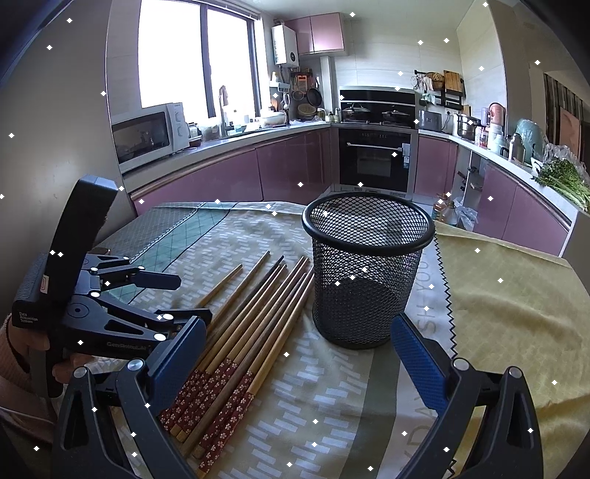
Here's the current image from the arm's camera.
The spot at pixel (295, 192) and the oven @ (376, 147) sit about 1.1 m from each other.
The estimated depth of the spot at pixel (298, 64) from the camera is 2.0 m.
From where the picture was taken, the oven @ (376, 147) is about 2.0 m away.
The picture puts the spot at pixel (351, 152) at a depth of 2.2 m.
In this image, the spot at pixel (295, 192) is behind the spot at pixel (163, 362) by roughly 1.6 m.
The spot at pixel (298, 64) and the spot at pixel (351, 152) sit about 1.3 m from each other.
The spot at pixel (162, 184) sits 0.6 m from the camera.
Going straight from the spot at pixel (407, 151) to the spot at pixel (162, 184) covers 2.1 m.
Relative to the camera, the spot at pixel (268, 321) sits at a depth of 0.2 m.
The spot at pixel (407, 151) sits 1.9 m from the camera.
